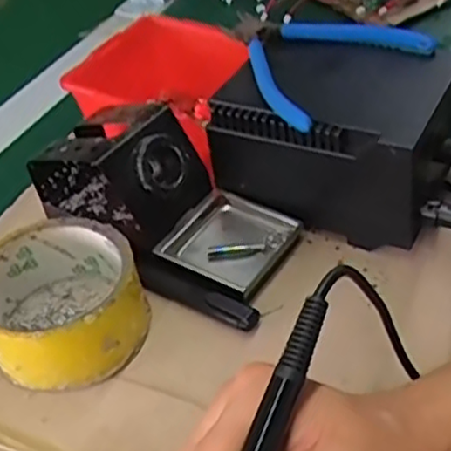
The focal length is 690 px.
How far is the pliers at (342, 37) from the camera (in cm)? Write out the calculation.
Edge pixels: (231, 32), (435, 49)
Physical span across the line of sight ≈ 13.5 cm
Apparent span = √((435 − 231)² + (49 − 32)²) = 205 px
Depth = focal length × physical span ÷ apparent span = 690 × 13.5 ÷ 205 = 45.4 cm
